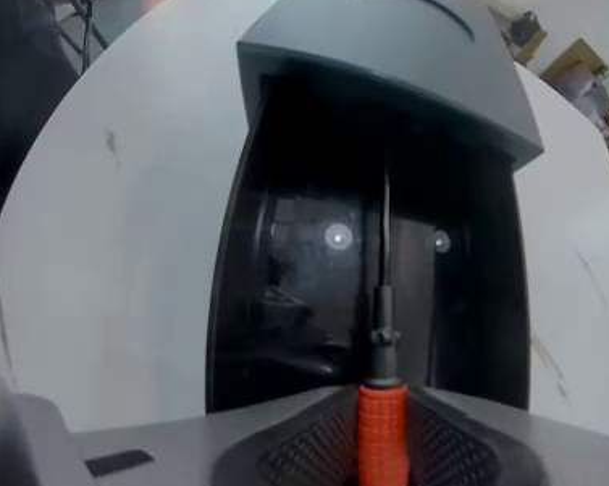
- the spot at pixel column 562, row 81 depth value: 141cm
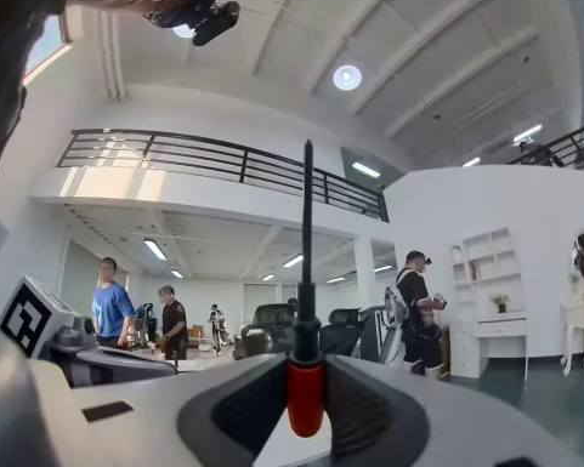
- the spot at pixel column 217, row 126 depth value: 315cm
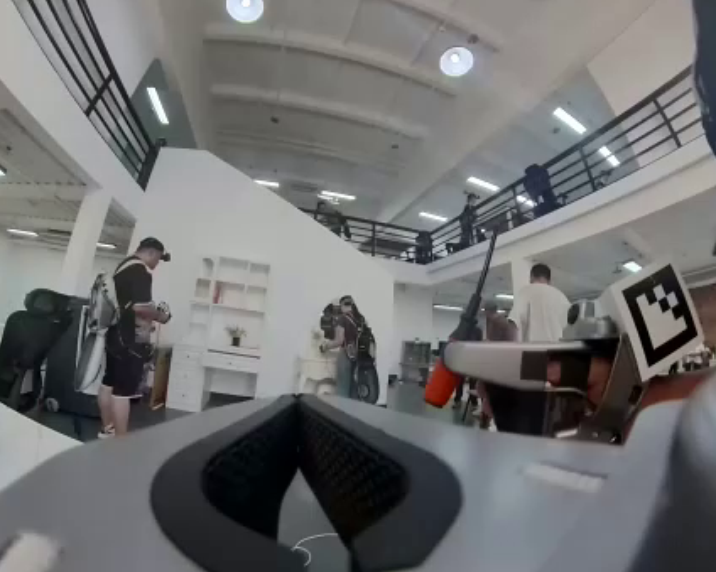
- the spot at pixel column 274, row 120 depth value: 522cm
